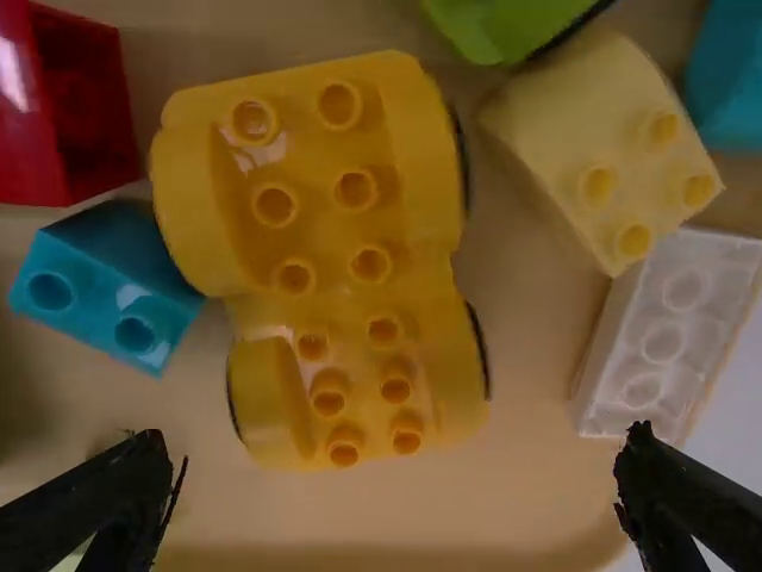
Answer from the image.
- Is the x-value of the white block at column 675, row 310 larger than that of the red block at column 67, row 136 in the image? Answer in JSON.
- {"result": "yes"}
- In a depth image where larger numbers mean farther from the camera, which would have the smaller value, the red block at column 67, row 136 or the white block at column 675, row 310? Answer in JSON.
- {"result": "the red block"}
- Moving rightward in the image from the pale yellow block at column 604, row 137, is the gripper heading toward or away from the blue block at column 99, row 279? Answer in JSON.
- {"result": "away from"}
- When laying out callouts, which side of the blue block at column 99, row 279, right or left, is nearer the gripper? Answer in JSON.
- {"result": "right"}
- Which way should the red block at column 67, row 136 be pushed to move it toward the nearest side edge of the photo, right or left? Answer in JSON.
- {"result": "left"}
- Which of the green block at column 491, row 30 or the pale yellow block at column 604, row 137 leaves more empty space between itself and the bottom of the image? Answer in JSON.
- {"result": "the green block"}
